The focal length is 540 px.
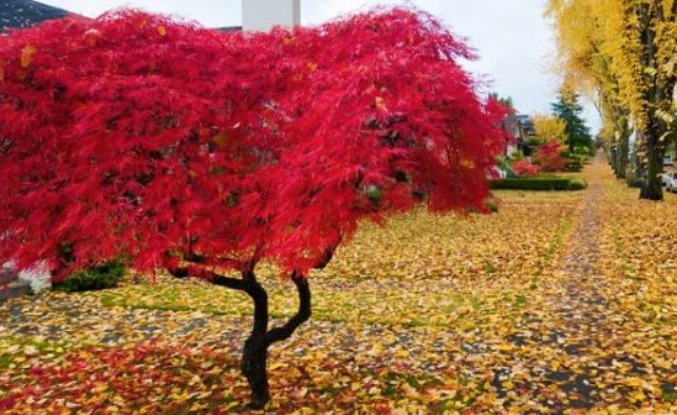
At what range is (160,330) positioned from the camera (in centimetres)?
778

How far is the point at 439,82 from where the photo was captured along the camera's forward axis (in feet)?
12.6

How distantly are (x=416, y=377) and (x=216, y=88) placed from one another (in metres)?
3.39

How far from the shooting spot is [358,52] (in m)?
4.23

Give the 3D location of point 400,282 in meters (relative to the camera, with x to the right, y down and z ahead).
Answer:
(1.16, 1.33, 9.69)

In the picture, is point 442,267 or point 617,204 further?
point 617,204

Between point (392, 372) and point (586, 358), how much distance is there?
6.83 feet

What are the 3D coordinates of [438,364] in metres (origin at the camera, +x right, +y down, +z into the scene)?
(1.10, 1.68, 5.76)

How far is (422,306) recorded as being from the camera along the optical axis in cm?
798

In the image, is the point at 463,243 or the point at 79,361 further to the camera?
the point at 463,243

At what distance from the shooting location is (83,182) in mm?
3957

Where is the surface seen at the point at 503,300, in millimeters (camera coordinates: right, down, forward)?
(2522, 1410, 7915)

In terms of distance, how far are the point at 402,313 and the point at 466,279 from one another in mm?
2245

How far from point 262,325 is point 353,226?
179cm

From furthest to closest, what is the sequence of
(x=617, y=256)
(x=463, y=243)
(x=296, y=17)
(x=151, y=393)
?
(x=296, y=17)
(x=463, y=243)
(x=617, y=256)
(x=151, y=393)

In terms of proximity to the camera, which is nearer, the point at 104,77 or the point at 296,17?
the point at 104,77

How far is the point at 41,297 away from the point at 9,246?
6.26m

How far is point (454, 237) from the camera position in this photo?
1373 centimetres

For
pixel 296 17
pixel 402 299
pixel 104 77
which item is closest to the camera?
pixel 104 77

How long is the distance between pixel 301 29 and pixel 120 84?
161cm

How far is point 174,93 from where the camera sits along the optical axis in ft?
12.9

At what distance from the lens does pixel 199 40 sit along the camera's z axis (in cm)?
447

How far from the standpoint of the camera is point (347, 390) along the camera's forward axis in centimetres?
535
